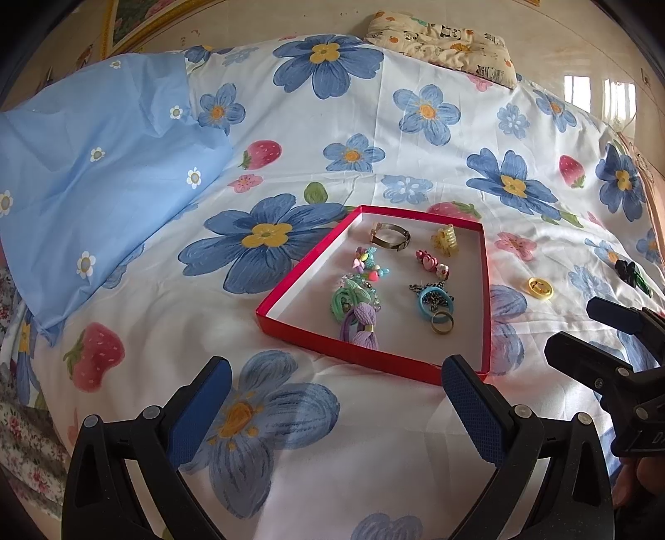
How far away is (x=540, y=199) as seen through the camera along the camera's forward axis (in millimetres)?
492

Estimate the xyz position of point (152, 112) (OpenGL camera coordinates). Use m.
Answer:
(-0.511, 0.476, -0.452)

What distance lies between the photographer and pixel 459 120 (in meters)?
0.510

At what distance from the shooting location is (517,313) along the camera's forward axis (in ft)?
0.768

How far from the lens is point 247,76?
1.609 feet

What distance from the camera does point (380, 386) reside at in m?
0.179

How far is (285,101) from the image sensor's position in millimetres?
525

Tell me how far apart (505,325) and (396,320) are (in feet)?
0.394

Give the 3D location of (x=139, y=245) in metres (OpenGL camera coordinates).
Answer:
(-0.381, 0.074, -0.388)

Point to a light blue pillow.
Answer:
(96, 187)

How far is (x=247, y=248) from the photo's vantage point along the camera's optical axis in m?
0.375

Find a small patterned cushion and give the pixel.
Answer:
(444, 37)

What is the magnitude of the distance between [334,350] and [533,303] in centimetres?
24.3

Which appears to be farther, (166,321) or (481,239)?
(481,239)

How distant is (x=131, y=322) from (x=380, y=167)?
1.899 ft

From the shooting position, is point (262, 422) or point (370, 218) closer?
point (262, 422)

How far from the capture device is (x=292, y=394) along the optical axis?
17.0cm

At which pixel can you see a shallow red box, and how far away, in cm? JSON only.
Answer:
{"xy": [290, 286], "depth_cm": 29.2}

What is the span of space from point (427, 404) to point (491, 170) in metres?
0.652

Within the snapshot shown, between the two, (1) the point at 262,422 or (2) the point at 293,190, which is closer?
(1) the point at 262,422
